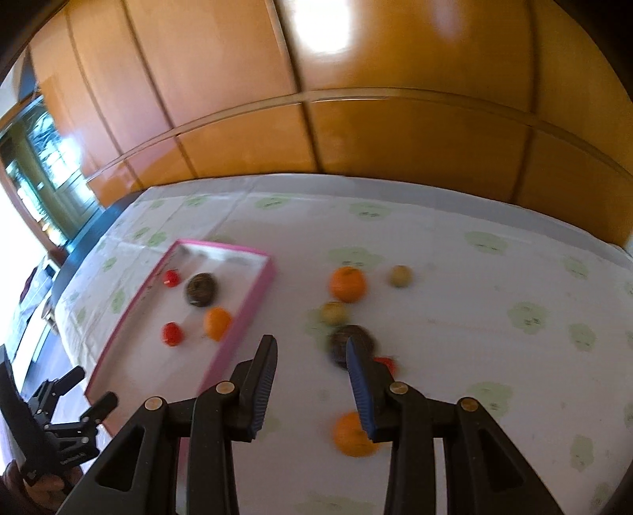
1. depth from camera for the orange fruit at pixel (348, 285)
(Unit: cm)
24.2 cm
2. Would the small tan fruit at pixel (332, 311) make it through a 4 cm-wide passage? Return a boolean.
True
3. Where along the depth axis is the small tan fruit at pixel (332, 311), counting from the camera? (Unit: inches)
9.3 in
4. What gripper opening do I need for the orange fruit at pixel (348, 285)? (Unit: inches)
1.5 in
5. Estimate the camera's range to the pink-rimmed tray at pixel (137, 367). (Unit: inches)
9.7 in
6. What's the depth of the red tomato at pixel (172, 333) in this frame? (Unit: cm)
25.0 cm
